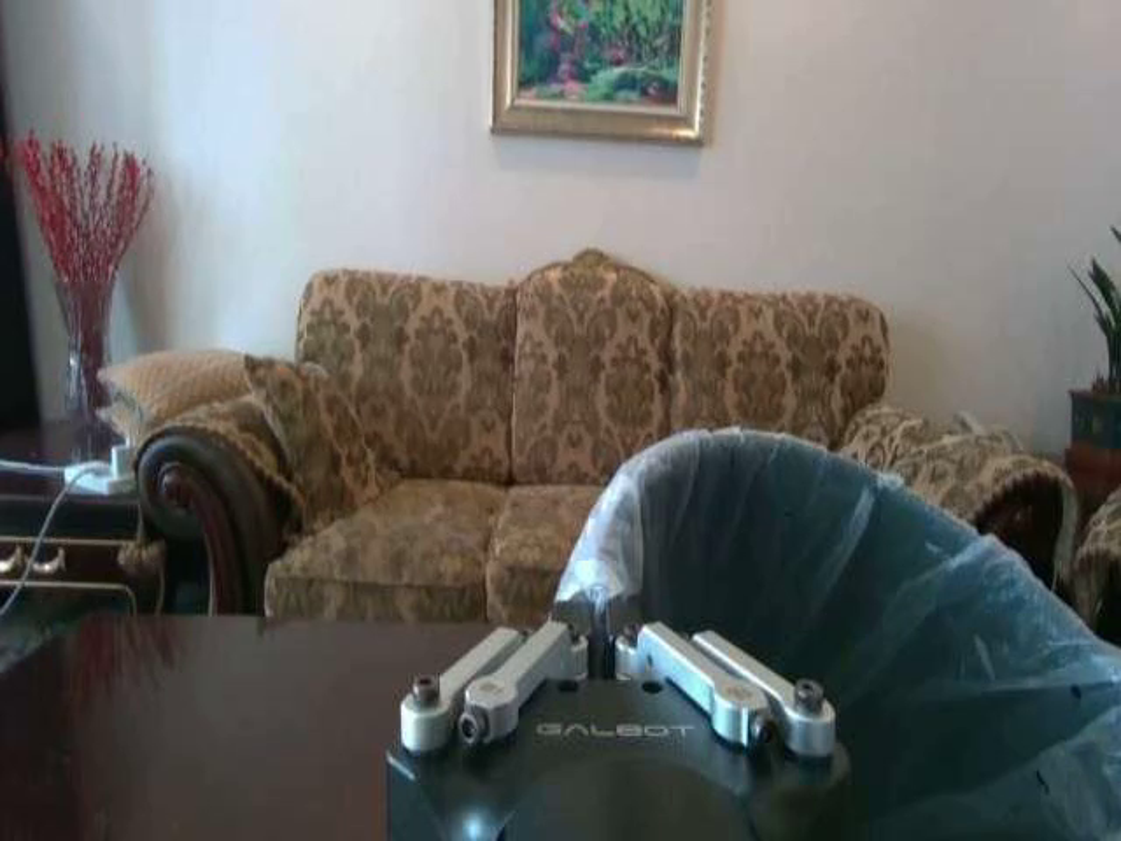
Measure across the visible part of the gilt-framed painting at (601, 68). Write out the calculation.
Physical size ≈ 79.1 cm
Opposite edges: (494, 64), (707, 72)
Size in pixels = √((707 - 494)² + (72 - 64)²) = 213 px
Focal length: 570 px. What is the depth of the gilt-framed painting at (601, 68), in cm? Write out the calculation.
Depth = focal length · physical size / size in pixels = 570 · 79.1 / 213 = 211.7 cm
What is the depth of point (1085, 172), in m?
2.22
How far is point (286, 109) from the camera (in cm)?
211.9
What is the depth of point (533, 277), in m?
2.00
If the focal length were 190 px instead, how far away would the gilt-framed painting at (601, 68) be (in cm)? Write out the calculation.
Depth = focal length · physical size / size in pixels = 190 · 79.1 / 213 = 70.6 cm
